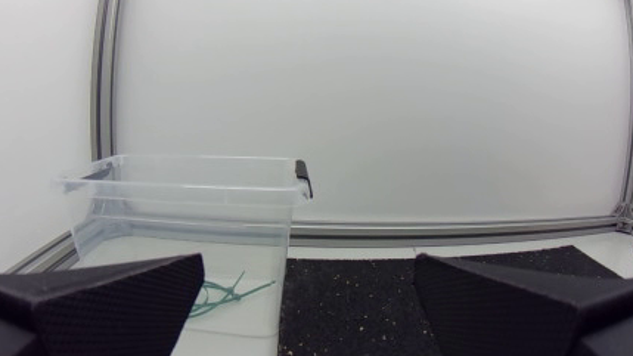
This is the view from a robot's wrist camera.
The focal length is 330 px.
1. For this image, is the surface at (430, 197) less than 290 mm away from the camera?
No.
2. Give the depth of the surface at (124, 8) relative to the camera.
It's roughly 526 mm from the lens.
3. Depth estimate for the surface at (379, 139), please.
That's 622 mm.
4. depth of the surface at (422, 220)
It's 660 mm away.
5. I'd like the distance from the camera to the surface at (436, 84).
605 mm, roughly.
